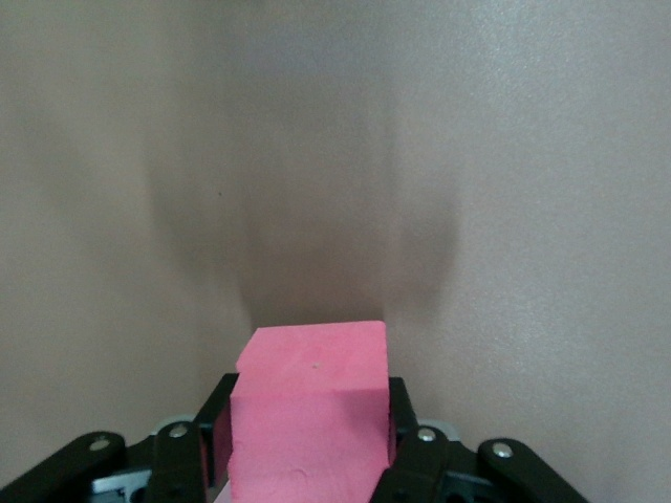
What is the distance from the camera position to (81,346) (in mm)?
230

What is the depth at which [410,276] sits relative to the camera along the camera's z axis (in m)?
0.188

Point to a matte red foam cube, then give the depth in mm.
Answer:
[309,414], 134 mm

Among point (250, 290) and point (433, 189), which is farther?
point (250, 290)

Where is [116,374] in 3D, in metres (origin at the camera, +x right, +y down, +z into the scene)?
(-0.126, 0.067, 0.229)

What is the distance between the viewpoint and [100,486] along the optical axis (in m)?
0.101

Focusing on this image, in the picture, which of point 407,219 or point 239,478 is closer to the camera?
point 239,478

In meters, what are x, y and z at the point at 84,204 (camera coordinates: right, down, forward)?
(-0.135, -0.027, 0.215)

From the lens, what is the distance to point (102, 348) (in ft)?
0.746

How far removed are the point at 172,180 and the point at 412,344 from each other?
0.143 meters

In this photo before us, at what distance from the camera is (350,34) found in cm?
17.6

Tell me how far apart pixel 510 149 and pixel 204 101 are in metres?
0.141

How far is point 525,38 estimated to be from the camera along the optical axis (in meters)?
0.163

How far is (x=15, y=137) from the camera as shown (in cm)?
21.6

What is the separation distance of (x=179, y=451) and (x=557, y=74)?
0.621 ft

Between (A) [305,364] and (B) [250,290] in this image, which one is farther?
(B) [250,290]

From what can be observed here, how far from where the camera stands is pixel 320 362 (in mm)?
151

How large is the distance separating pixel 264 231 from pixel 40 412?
0.608 feet
